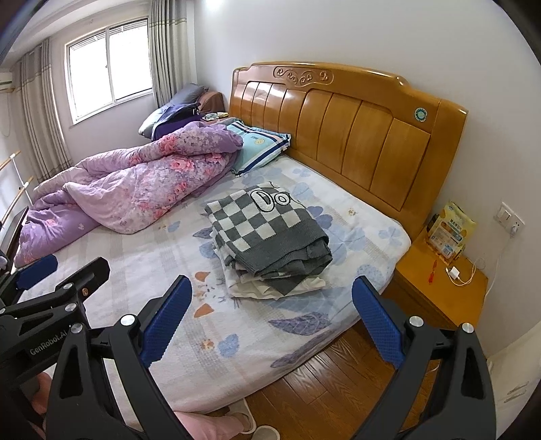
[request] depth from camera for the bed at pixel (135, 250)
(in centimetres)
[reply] around 70.4 centimetres
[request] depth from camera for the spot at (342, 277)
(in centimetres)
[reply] around 62.1 centimetres
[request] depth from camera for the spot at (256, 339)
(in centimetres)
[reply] around 48.6 centimetres
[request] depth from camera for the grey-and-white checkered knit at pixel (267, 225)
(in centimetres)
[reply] around 59.3 centimetres
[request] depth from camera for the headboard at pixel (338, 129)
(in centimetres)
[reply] around 86.3 centimetres
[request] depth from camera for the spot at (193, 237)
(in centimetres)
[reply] around 76.2 centimetres
